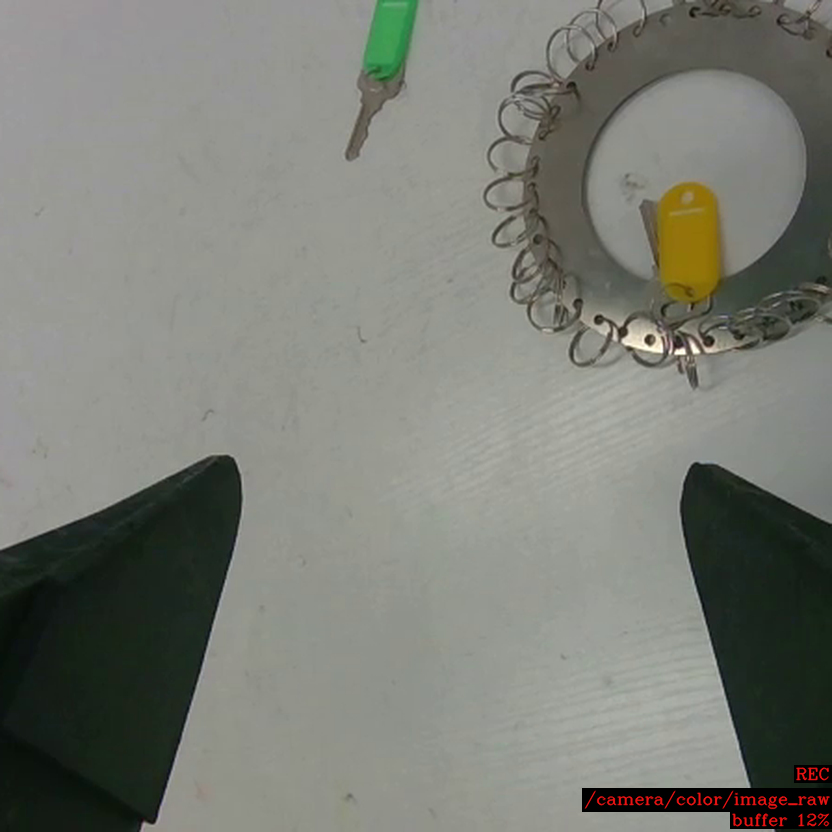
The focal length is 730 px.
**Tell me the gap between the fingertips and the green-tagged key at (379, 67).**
Something like 267 millimetres.

